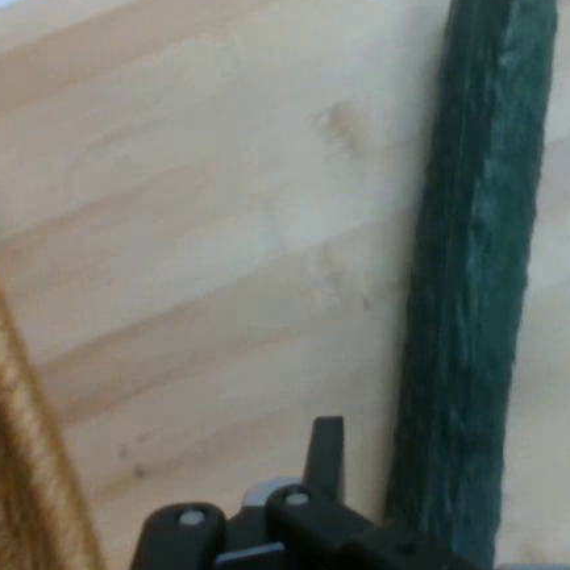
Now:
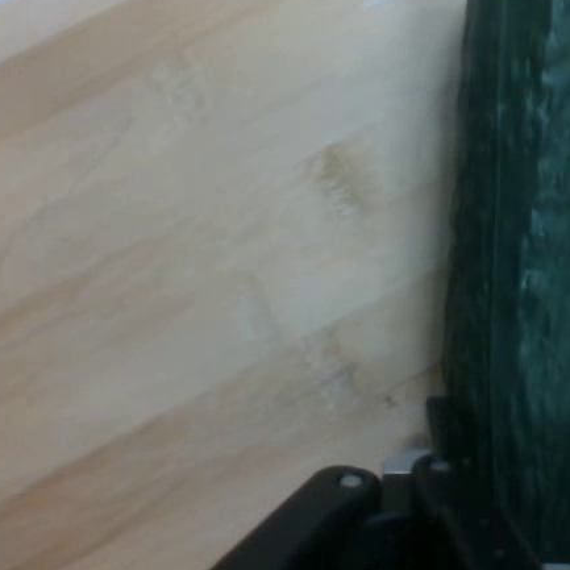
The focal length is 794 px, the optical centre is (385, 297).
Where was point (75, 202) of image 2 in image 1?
[133, 132]
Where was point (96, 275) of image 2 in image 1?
[145, 190]
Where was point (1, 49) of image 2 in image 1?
[83, 10]
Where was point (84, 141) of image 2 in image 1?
[143, 86]
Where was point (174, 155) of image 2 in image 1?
[212, 102]
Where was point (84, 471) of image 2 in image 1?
[125, 338]
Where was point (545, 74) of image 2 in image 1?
[502, 57]
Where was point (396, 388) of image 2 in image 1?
[373, 293]
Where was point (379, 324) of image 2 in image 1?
[363, 243]
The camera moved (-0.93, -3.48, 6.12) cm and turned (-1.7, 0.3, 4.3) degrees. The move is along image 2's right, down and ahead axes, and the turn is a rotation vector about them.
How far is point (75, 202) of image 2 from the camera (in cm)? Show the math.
Match in image 1: (133, 132)
Lens distortion: small
Corrected for the turn = (133, 132) rotated by (1.7, -0.3, -4.3) degrees = (114, 127)
Disparity in y = 127 - 202 = -75 px
Pixels from centre = 127 - 297 = -170 px
Depth = (focal length · move down - pixels from centre · move ahead) / disparity = (794 · (-3.48) - (-170) · 6.12) / (-75) = (-2763.12 - (-1040.4)) / (-75) = -1722.72 / (-75) = 23.0 cm
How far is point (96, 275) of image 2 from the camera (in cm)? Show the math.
Match in image 1: (145, 190)
Lens distortion: small
Corrected for the turn = (145, 190) rotated by (1.7, -0.3, -4.3) degrees = (131, 184)
Disparity in y = 184 - 275 = -91 px
Pixels from centre = 184 - 297 = -113 px
Depth = (focal length · move down - pixels from centre · move ahead) / disparity = (794 · (-3.48) - (-113) · 6.12) / (-91) = (-2763.12 - (-691.56)) / (-91) = -2071.56 / (-91) = 22.8 cm
